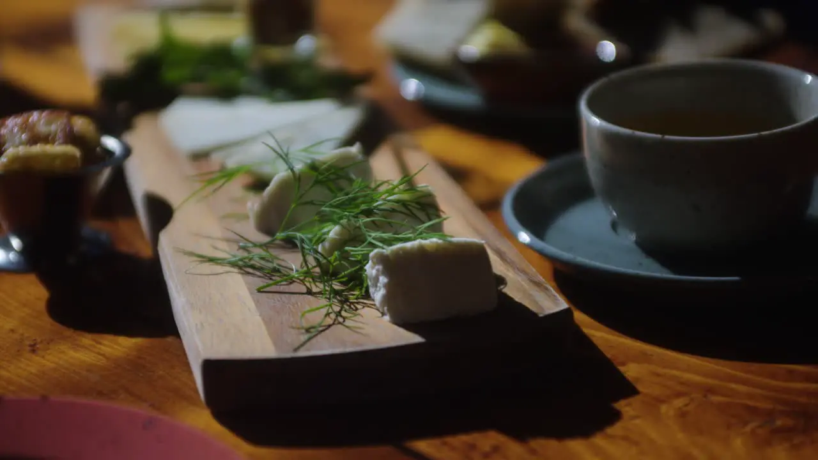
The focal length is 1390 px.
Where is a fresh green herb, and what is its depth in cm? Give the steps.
Position in the image: (218, 75)
Edges: (107, 75), (367, 78)
Size in pixels = √((367 − 107)² + (78 − 75)²) = 260 px
Real size ≈ 14.2 cm
Depth = focal length × real size / size in pixels = 1390 × 14.2 / 260 = 75.9 cm
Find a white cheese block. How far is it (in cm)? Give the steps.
Position in the image: (231, 119)
Edges: (162, 128), (339, 105)
Size in pixels = √((339 − 162)² + (128 − 105)²) = 178 px
Real size ≈ 8.8 cm
Depth = focal length × real size / size in pixels = 1390 × 8.8 / 178 = 68.7 cm
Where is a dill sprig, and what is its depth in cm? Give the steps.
Position in the image: (330, 237)
Edges: (187, 255), (438, 210)
Size in pixels = √((438 − 187)² + (255 − 210)²) = 255 px
Real size ≈ 9.5 cm
Depth = focal length × real size / size in pixels = 1390 × 9.5 / 255 = 51.8 cm
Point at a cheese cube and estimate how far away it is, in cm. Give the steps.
Position in the image: (432, 279)
Edges: (370, 282), (494, 277)
Size in pixels = √((494 − 370)² + (282 − 277)²) = 124 px
Real size ≈ 4.2 cm
Depth = focal length × real size / size in pixels = 1390 × 4.2 / 124 = 47.1 cm
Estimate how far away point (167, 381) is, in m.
0.48
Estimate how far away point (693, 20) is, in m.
0.81
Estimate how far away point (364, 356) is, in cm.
45.3
